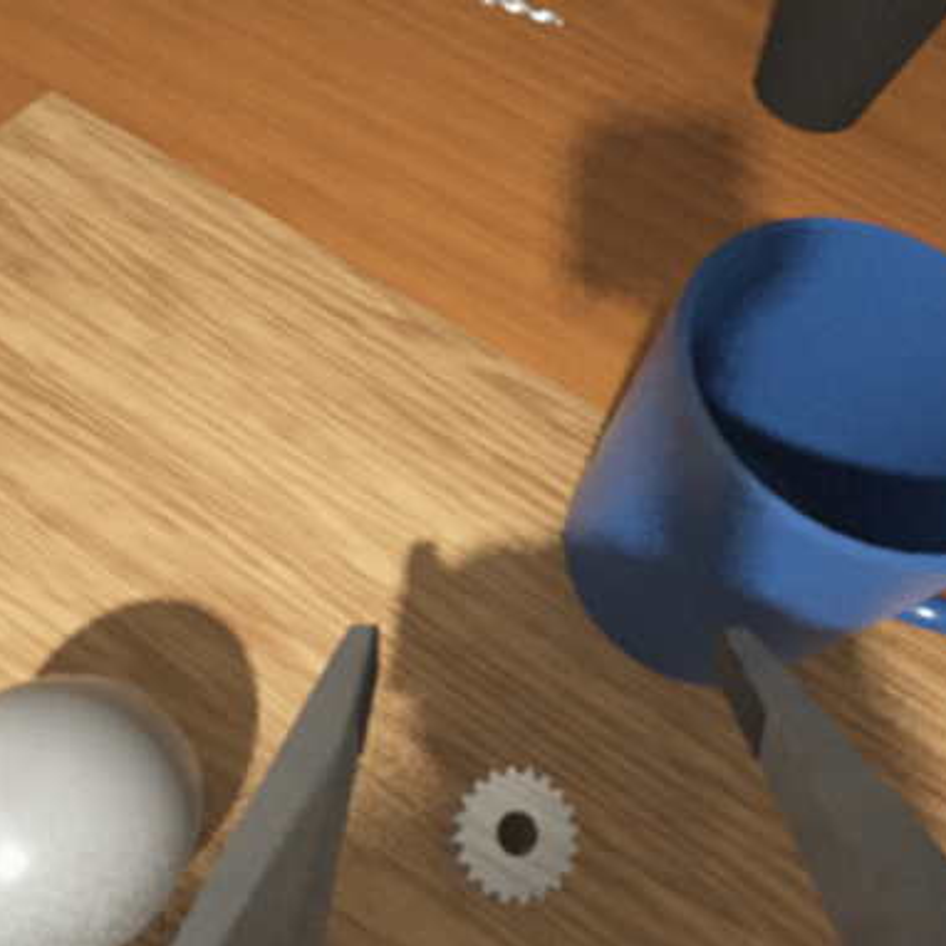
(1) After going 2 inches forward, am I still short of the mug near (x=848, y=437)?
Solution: Yes
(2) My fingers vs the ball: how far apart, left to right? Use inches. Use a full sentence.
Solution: With respect to the gripper tips, the lateral displacement of the ball is 3.5 inches to the left.
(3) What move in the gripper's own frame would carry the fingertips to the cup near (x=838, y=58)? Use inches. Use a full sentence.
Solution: The move that takes the tool tip to the cup near (x=838, y=58), in its own frame, is 4.6 inches to the right, 5.1 inches up and 7.4 inches forward.
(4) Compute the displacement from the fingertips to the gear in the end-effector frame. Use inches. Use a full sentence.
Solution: Seen from the gripper's frame, the fingertips reach the gear by moving 0.0 inches to the left, 1.9 inches down and 0.1 inches back.
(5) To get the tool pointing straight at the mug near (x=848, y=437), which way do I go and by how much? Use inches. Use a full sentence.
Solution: To face the mug near (x=848, y=437) head-on, the hand should translate 3.4 inches to the right and 1.0 inches up.
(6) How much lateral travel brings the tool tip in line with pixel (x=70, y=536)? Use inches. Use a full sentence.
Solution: The lateral shift required before the jaws line up with pixel (x=70, y=536) is 4.9 inches to the left.
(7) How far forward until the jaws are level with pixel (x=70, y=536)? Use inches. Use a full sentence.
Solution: The along-axis distance from the fingertips to pixel (x=70, y=536) works out to 2.1 inches.
